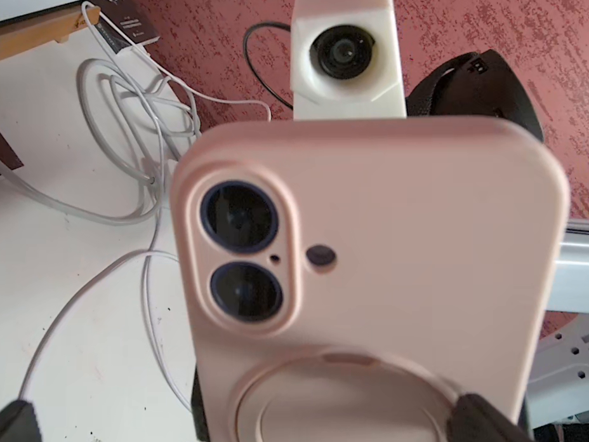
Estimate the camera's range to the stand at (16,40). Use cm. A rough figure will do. 34cm.
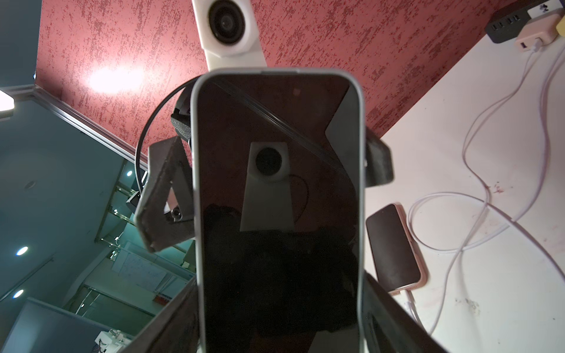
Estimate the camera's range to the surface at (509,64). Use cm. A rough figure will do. 35cm.
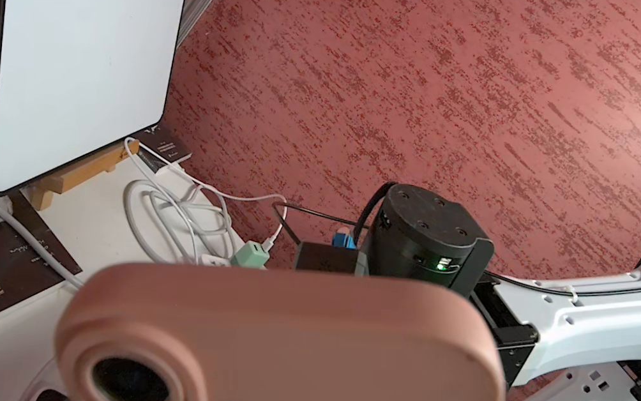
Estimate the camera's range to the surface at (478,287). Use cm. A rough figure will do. 36cm.
